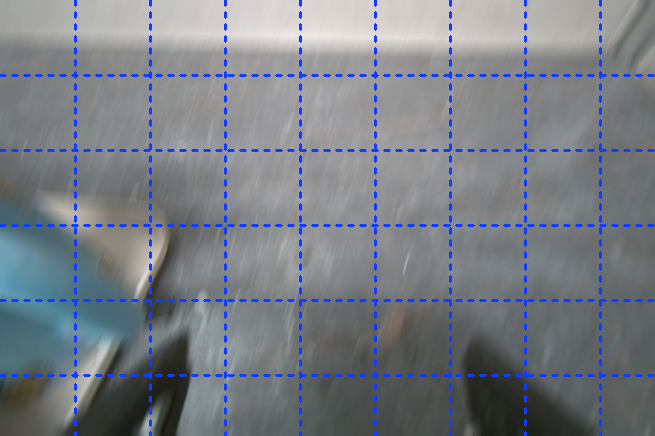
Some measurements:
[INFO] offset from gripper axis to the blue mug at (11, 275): 11 cm left / 2 cm up.
